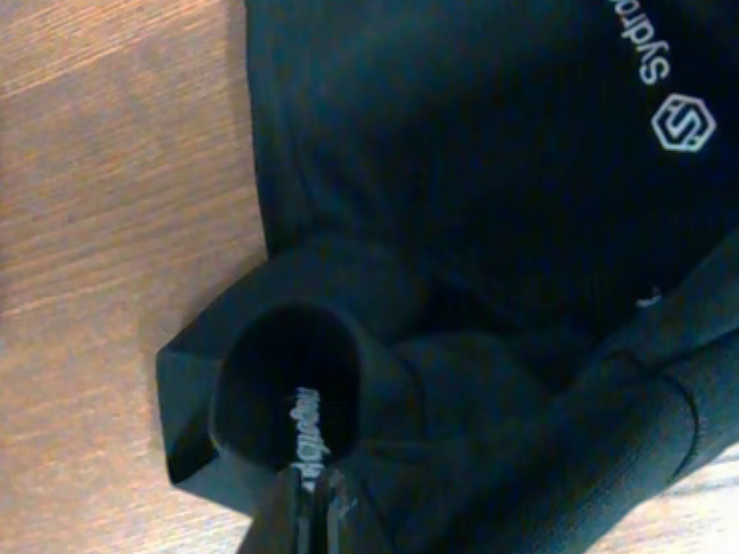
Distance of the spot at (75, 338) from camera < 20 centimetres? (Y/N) N.
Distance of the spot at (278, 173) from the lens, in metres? Around 0.285 metres.
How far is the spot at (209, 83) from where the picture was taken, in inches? 11.6 inches.
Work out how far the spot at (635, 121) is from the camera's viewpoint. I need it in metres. About 0.262 metres.
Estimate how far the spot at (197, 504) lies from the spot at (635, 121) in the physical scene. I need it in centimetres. About 25.4 centimetres, straight-line.
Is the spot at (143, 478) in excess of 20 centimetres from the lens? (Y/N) Y.
